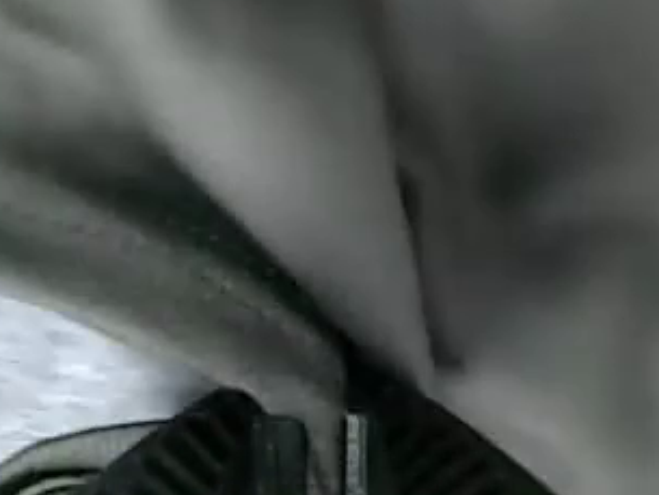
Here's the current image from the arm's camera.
Calculate the distance from the spot at pixel (597,372) to the spot at pixel (236,256).
(a) 57 mm
(b) 102 mm

a

What is the distance between the camera and the spot at pixel (597,372)?
(a) 88 mm
(b) 148 mm
(c) 415 mm
(d) 248 mm

b

Please give distance of the spot at pixel (489,70) from the spot at pixel (394,148). In millimeters, please. No need to be exact.

17 mm

Is the spot at pixel (407,251) less than 300 mm from the camera?
(a) Yes
(b) No

a

Give the 3D distance separating the spot at pixel (104,346) and the spot at pixel (651,215).
(a) 50 mm
(b) 150 mm
(c) 86 mm

c

